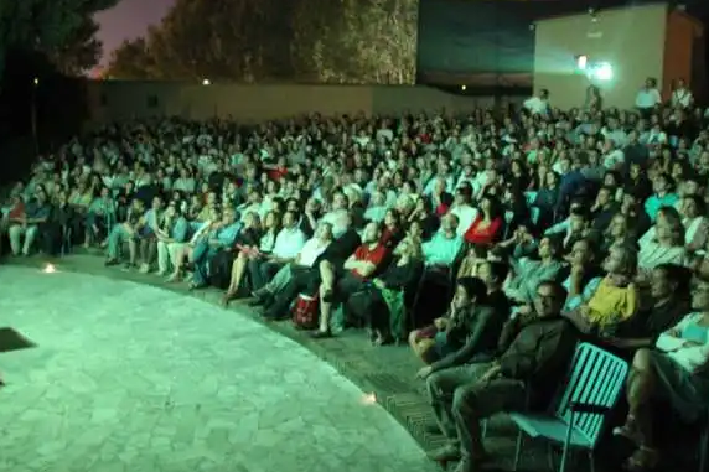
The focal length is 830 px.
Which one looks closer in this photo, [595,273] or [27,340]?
[595,273]

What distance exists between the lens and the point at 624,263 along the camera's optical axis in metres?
5.83

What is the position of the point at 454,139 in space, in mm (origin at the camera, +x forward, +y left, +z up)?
(13677, -1645, 1599)

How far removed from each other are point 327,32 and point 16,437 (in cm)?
3037

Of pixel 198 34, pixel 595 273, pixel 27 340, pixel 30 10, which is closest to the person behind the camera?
pixel 595 273

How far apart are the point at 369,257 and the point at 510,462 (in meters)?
3.39

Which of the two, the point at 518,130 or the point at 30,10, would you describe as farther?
the point at 30,10

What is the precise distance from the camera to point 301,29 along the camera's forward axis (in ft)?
116

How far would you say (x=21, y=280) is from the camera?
414 inches

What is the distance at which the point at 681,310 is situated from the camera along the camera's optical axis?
523 centimetres

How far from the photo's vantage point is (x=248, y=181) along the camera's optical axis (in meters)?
12.4

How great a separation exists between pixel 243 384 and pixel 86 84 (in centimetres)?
1717

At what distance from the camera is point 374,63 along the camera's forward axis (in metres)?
33.3

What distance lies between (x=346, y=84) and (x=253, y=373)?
1722cm

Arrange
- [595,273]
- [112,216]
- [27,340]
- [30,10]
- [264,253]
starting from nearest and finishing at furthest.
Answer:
[595,273]
[27,340]
[264,253]
[112,216]
[30,10]

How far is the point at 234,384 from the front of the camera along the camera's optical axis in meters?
6.53

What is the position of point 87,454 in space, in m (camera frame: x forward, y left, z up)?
(5.17, 1.67, -1.36)

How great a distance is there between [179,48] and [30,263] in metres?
33.1

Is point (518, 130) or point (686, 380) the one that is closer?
point (686, 380)

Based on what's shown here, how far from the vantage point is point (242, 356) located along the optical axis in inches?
287

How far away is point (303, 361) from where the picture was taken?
7.20 meters

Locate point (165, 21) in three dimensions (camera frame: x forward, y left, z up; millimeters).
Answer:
(44199, 10258, 11635)

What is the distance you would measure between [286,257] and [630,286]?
4430mm
